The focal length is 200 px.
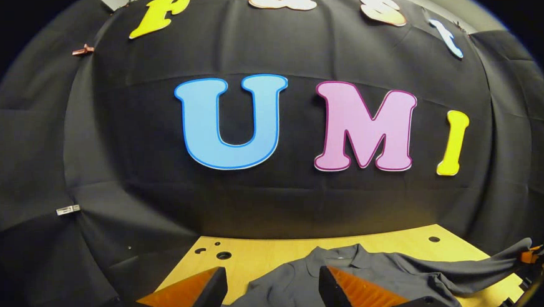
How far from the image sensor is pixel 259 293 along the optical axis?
374 mm

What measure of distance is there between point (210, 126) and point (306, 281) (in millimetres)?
584

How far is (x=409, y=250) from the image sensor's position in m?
0.53

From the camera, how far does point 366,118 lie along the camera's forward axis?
575mm

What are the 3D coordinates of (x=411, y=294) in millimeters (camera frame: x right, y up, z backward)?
(361, -382, -283)

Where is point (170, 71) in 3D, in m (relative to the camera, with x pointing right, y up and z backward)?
(-0.324, 0.316, -0.544)

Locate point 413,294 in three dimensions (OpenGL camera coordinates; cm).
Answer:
(36.9, -38.3, -28.4)

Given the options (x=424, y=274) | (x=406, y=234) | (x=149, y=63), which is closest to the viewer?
(x=424, y=274)

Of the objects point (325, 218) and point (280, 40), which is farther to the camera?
point (325, 218)

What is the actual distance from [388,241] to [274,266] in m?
0.47

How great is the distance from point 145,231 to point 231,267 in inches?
15.05

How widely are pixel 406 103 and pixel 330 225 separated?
1.887 ft

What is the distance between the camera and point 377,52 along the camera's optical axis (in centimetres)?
54.2

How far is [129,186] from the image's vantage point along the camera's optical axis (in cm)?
59.9

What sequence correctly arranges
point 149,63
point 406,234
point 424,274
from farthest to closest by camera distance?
point 406,234 → point 149,63 → point 424,274

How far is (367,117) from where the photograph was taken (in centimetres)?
57.5

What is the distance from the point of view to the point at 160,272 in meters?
0.54

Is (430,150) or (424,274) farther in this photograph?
(430,150)

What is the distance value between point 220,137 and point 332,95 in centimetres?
36.5

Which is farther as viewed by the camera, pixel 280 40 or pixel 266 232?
pixel 266 232

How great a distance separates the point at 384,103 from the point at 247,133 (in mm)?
454

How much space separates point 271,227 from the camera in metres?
0.69

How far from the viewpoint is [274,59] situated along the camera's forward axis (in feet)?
1.82
